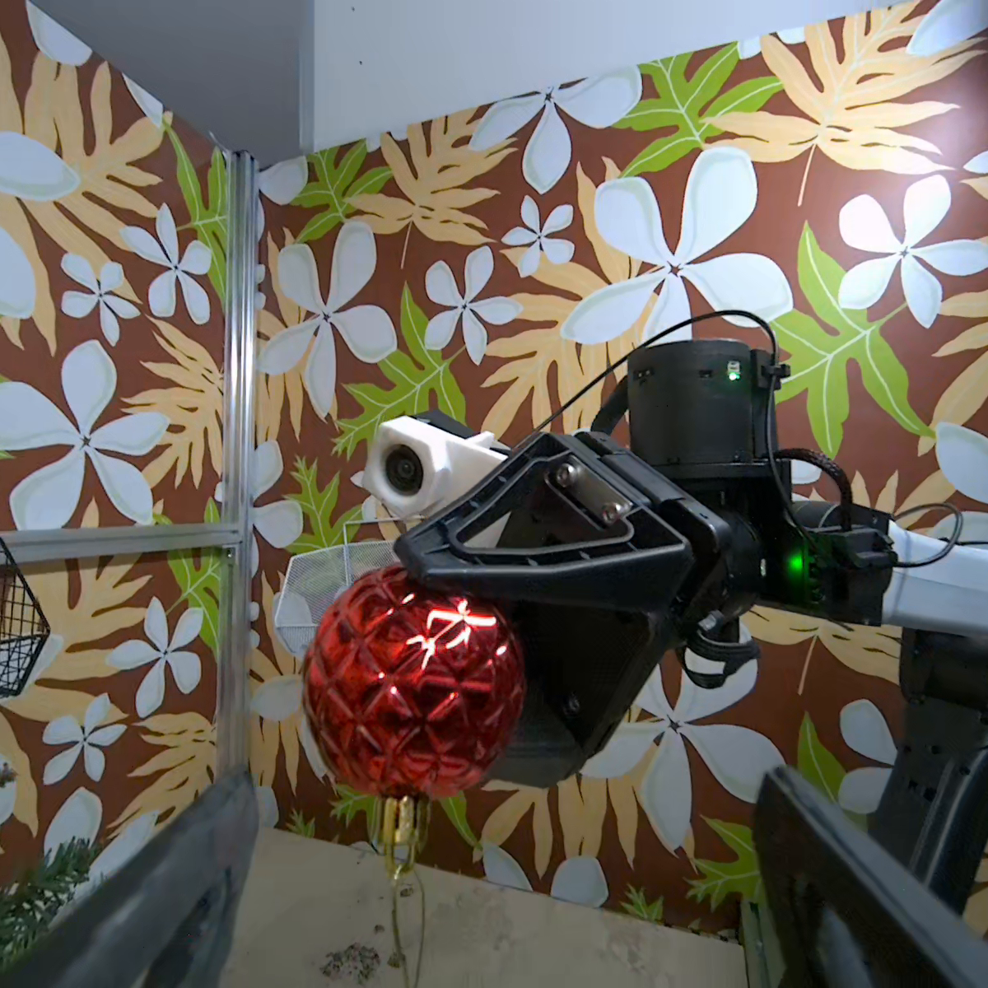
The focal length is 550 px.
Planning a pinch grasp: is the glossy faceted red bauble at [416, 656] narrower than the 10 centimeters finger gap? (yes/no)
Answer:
Yes.
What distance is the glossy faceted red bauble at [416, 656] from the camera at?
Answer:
12.5 centimeters.
